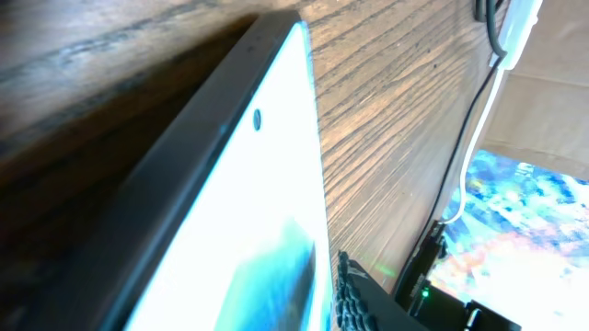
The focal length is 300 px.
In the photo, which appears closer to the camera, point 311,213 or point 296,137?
point 296,137

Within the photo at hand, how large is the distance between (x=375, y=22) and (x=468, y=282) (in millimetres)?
1283

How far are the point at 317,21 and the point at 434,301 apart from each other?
0.440 m

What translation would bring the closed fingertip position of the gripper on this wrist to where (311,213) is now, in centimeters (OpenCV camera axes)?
(0.6, -1.8, 0.4)

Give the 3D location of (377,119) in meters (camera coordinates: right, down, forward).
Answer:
(0.040, -0.023, 0.145)

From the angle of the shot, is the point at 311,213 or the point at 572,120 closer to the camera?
the point at 311,213

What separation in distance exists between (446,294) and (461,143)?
8.42 inches

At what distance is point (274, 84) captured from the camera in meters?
0.062

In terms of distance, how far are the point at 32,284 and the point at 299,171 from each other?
0.197 feet

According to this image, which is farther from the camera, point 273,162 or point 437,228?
point 437,228

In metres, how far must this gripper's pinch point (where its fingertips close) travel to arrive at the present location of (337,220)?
0.060

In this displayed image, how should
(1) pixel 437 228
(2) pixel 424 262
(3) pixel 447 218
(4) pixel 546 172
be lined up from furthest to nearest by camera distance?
(4) pixel 546 172 > (3) pixel 447 218 > (1) pixel 437 228 > (2) pixel 424 262

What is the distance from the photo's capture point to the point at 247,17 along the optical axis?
6.5cm

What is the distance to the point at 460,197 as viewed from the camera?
23.59 inches

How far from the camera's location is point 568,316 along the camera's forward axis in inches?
36.94

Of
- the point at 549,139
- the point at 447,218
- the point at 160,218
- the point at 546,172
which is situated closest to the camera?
the point at 160,218

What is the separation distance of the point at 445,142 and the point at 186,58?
1.064ft

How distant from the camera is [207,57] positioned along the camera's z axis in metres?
0.061

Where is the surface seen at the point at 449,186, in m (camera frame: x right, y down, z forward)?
(0.259, 0.034, 0.500)

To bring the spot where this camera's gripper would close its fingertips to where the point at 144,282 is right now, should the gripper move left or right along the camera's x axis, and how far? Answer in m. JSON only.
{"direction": "left", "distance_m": 0.019}

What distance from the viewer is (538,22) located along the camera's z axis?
2.046 feet

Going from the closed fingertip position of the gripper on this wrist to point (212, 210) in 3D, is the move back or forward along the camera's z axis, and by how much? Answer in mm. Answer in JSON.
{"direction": "back", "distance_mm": 46}

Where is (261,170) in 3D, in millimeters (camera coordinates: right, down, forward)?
(-7, 1, 64)

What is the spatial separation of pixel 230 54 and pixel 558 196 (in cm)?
100.7

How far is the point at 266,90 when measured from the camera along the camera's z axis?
60mm

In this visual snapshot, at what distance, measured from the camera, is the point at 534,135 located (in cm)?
73.3

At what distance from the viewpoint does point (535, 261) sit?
2.982 ft
